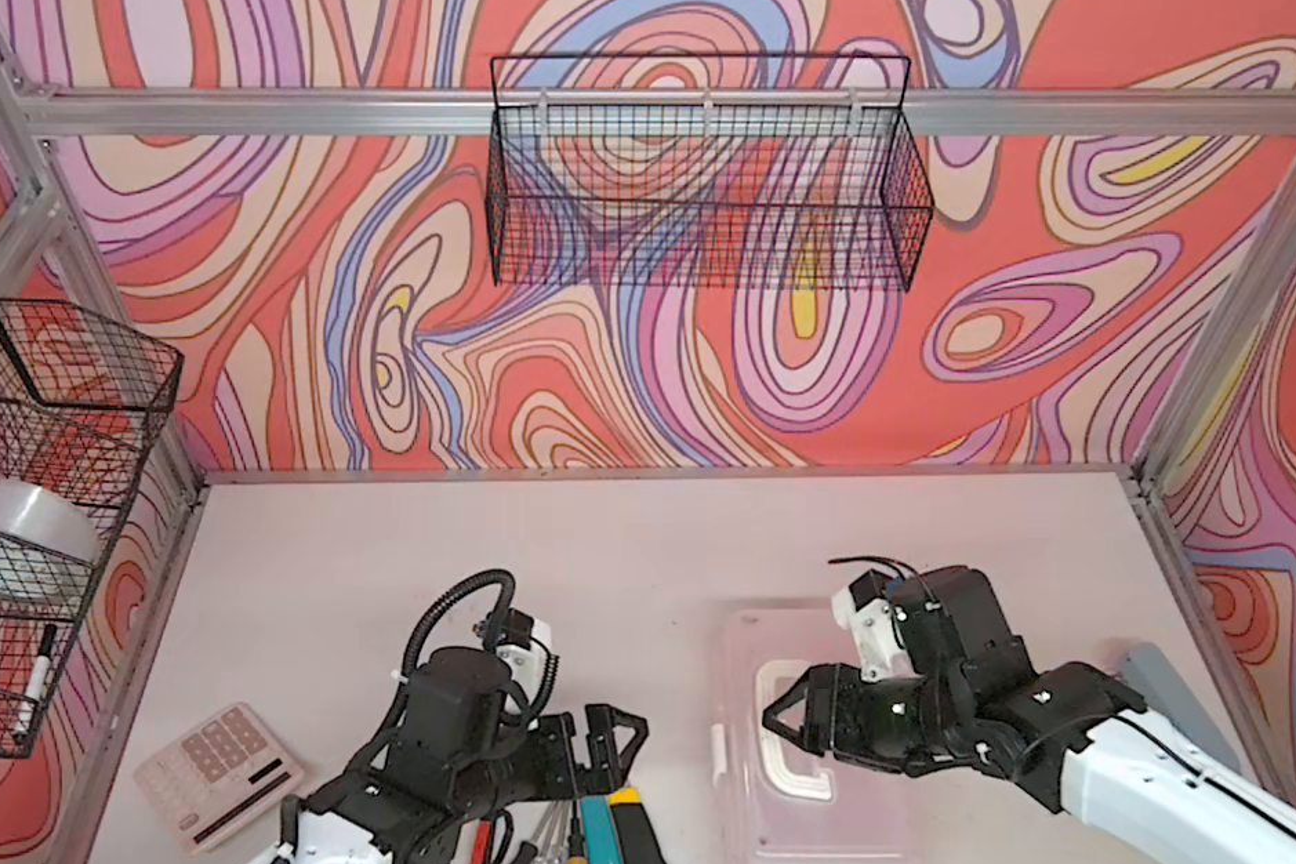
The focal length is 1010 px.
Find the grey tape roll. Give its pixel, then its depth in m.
(17, 511), 0.755 m
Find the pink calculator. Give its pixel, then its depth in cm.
(221, 773), 95.1 cm
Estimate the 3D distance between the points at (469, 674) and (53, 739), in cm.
57.2
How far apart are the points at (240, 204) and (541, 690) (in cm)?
62.4
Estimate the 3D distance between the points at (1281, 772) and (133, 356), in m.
1.170
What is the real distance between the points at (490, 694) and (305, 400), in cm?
66.4
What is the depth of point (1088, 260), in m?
1.075
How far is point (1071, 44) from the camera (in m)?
0.908
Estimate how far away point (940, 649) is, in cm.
65.9
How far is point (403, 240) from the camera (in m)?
1.051
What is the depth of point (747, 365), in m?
1.169
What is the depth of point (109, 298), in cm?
105.6
